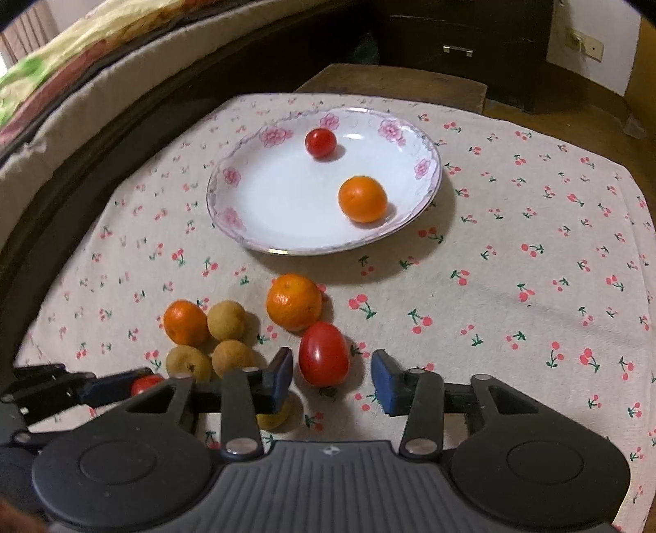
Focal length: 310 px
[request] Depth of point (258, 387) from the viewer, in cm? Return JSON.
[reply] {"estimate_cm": 9.7}
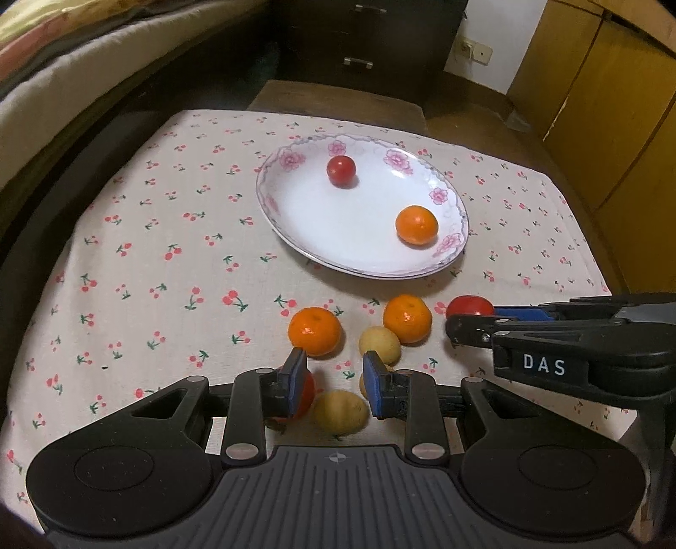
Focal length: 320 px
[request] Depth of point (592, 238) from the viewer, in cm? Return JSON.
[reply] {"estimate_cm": 68.3}
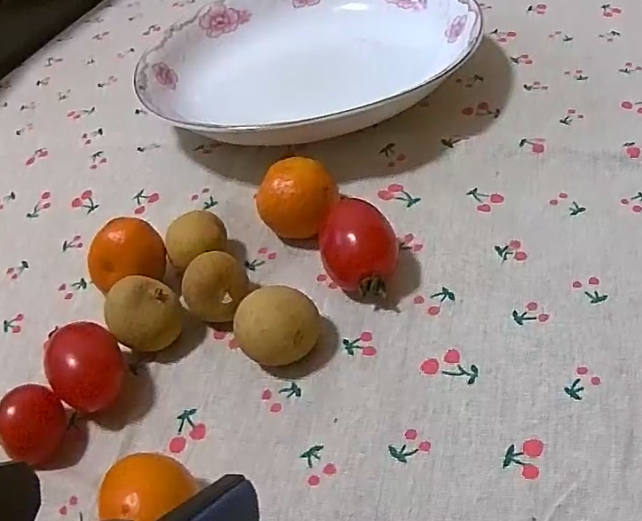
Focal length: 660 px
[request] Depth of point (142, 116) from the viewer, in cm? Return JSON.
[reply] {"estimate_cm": 36.8}
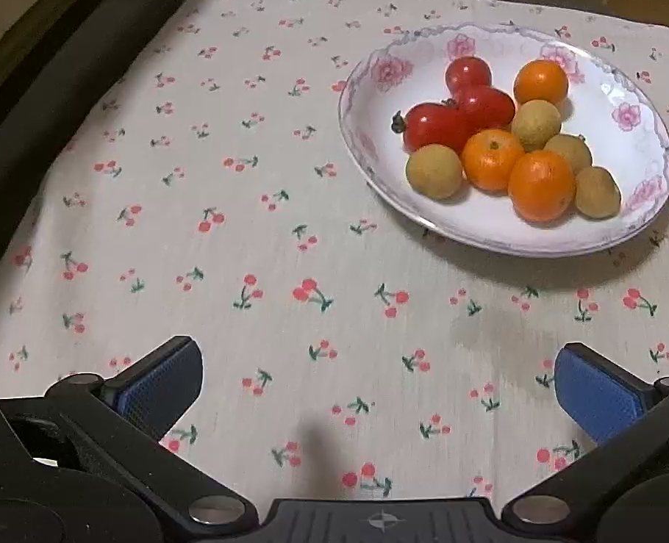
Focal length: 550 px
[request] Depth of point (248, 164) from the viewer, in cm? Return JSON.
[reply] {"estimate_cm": 30.0}
